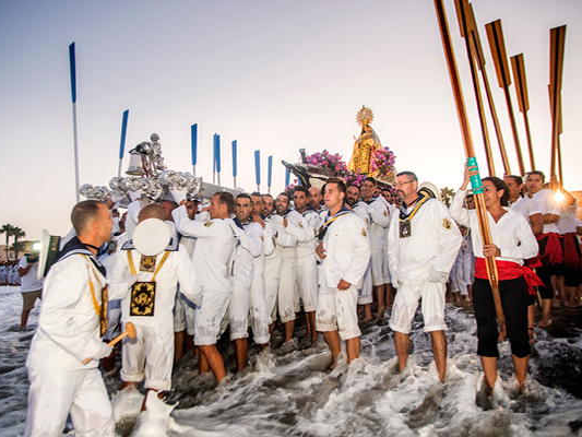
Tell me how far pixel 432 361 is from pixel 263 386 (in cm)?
210

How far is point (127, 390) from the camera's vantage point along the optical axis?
129 inches

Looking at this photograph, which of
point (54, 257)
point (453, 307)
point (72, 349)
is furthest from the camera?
point (453, 307)

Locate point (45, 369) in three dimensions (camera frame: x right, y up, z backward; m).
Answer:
(-1.52, -0.93, -2.08)

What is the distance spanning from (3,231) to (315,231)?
293 feet

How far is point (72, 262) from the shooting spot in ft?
7.27

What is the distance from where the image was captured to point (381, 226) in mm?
6820

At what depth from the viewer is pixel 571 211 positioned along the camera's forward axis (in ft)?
19.9

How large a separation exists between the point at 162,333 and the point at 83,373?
1035 millimetres

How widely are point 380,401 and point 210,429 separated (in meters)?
1.62

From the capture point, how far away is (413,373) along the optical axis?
152 inches

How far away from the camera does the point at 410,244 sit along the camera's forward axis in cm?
392

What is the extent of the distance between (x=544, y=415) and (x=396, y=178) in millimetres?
2600

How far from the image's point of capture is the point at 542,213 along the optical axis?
5.47m

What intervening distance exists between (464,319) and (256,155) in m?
15.9

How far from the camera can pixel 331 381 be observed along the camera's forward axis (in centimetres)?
379

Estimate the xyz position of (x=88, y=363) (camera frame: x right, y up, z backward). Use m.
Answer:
(-1.32, -0.94, -2.20)

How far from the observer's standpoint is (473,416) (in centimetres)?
289

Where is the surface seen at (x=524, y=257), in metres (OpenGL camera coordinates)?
(2.36, -0.39, -3.55)

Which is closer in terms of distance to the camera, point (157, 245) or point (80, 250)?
point (80, 250)

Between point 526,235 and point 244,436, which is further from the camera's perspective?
point 526,235

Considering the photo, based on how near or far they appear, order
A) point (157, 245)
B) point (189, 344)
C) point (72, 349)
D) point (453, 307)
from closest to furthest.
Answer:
point (72, 349) → point (157, 245) → point (189, 344) → point (453, 307)

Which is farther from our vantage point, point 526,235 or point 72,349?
point 526,235
